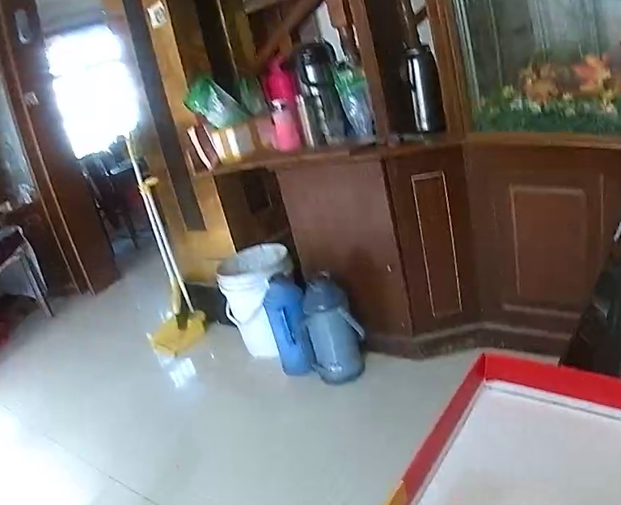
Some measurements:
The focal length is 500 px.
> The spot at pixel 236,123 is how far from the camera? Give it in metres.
The camera sees the spot at pixel 236,123 at a depth of 1.83 metres.
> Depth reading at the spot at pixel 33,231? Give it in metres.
The depth at the spot at pixel 33,231 is 3.49 metres.
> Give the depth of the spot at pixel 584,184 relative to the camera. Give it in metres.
The distance from the camera to the spot at pixel 584,184 is 1.24 metres.
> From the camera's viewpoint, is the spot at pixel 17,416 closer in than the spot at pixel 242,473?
No.
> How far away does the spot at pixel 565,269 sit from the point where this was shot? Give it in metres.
The spot at pixel 565,269 sits 1.38 metres from the camera.
